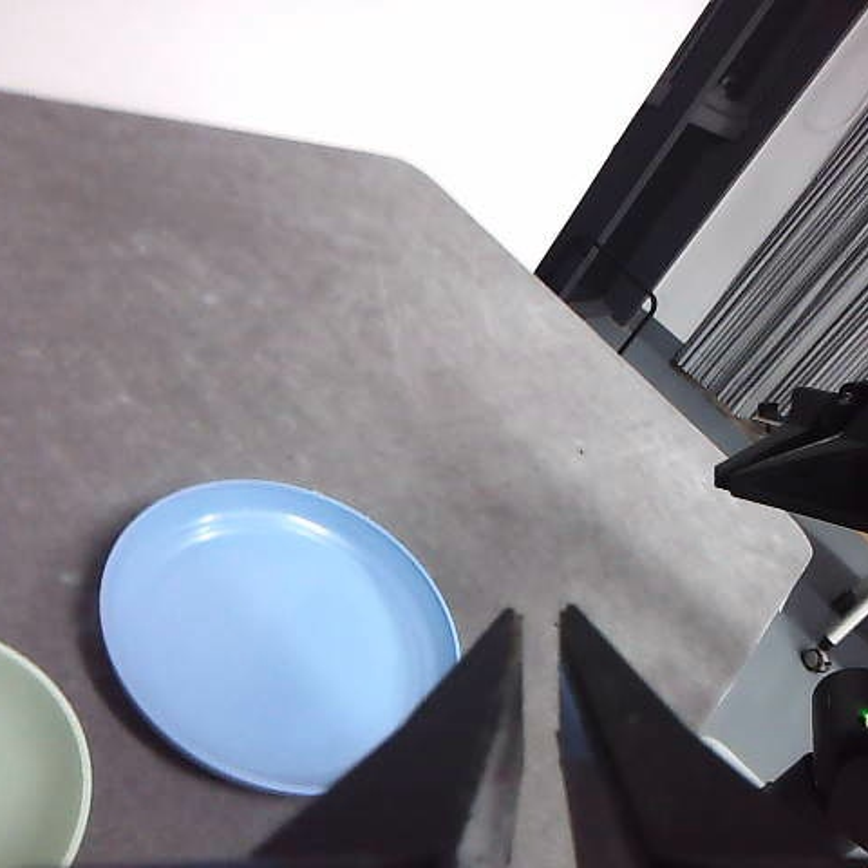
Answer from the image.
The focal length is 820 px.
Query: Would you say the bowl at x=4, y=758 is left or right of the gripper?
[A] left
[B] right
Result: A
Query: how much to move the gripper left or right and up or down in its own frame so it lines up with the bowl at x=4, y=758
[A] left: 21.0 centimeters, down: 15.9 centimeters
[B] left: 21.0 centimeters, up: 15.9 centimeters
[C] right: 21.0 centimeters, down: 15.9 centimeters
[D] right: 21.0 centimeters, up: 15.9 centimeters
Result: A
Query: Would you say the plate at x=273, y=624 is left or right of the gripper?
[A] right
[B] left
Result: B
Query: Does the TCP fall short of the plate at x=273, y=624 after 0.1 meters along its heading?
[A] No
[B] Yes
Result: B
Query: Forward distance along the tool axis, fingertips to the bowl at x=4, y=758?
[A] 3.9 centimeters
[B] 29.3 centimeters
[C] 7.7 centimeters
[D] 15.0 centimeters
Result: D
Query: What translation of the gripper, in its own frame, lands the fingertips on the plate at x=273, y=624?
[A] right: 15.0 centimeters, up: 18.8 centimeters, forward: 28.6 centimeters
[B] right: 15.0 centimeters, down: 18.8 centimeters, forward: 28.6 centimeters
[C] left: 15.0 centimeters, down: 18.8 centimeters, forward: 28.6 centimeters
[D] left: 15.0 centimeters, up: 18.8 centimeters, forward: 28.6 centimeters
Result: C
